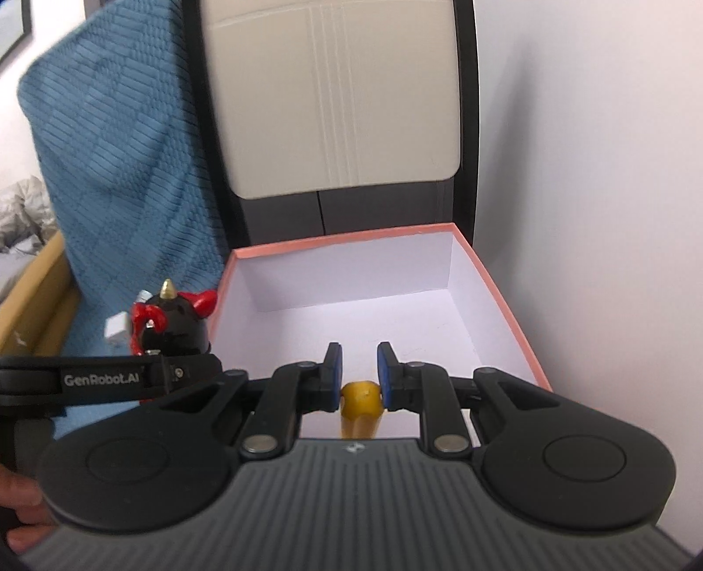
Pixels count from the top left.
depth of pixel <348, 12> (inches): 11.1
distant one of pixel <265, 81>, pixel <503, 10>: pixel <503, 10>
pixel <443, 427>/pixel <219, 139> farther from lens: pixel <219, 139>
